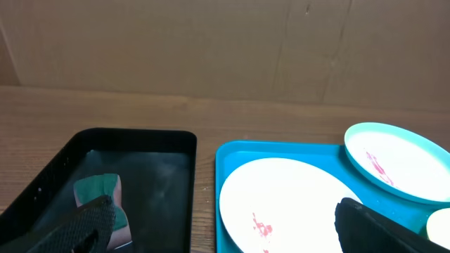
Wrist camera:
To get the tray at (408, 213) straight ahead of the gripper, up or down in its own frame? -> down
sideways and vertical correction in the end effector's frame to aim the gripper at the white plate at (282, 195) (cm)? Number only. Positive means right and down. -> +7.9, +15.5
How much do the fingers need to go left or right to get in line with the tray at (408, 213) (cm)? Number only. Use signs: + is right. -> +25.4
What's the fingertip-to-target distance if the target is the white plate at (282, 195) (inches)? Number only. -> 9.7
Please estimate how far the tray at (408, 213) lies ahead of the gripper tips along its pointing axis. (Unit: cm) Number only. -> 15.9
